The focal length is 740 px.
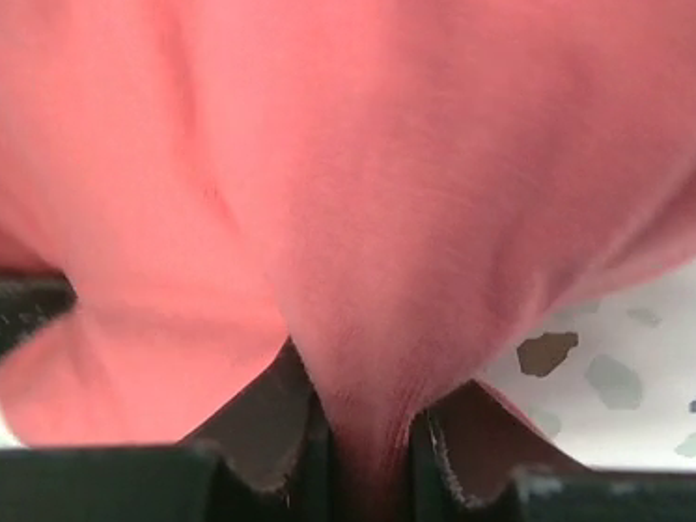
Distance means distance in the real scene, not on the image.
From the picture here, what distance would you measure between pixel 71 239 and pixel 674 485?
0.207 metres

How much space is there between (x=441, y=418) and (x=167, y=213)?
11.6cm

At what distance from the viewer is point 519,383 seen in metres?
0.211

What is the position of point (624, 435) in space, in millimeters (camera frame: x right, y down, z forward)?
(78, 49, 206)

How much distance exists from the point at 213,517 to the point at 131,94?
0.153 meters

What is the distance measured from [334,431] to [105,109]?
0.121 meters

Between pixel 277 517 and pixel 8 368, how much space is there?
24.1 cm

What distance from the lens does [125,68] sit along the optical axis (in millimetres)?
169

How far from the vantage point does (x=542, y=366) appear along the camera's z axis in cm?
20.5

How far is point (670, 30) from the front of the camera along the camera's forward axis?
11.7cm

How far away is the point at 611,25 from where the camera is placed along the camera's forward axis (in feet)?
0.383

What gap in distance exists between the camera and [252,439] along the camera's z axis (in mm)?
82

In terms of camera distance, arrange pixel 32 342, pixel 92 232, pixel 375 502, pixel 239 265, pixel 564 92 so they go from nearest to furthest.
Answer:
pixel 375 502 < pixel 564 92 < pixel 239 265 < pixel 92 232 < pixel 32 342

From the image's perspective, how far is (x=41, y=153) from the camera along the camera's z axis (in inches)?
7.80

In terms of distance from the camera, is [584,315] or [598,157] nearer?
[598,157]

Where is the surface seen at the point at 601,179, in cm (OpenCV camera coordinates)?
(4.2, -1.4, 12.0)

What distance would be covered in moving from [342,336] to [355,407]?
0.041ft

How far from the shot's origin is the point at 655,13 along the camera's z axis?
11.7 cm

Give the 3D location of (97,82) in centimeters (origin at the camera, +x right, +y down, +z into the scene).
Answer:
(-6.0, -4.3, 17.6)

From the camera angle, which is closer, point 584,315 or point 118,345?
point 584,315

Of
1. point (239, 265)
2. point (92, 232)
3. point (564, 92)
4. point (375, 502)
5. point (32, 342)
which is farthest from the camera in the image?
point (32, 342)

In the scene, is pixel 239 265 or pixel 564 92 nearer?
pixel 564 92

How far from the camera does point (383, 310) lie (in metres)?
0.105
